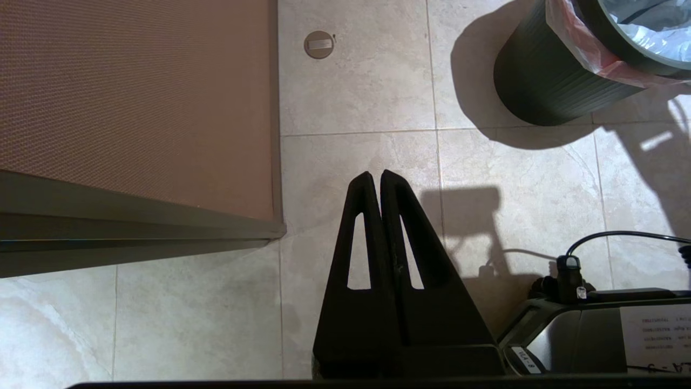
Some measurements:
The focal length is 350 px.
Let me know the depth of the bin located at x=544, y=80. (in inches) 21.6 in from the camera.
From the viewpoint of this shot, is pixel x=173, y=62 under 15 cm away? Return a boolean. false
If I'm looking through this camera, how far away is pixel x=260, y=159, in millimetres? Maybe 532 mm.
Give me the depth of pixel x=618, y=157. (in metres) That's 0.668 m.
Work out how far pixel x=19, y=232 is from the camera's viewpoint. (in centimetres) About 16.5 cm.
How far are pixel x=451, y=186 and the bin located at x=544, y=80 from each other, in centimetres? 22.9 cm or so.
